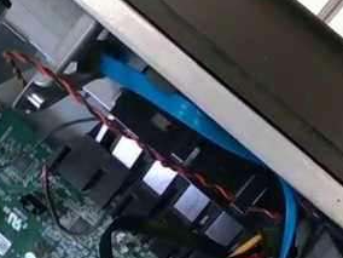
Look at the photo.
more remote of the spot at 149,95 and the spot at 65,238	the spot at 65,238
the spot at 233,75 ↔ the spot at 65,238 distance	22.0 cm
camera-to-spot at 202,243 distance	23.5 cm
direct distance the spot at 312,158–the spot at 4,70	19.5 cm
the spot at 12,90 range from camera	34.6 cm
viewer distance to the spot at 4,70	28.2 cm
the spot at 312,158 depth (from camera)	15.1 cm
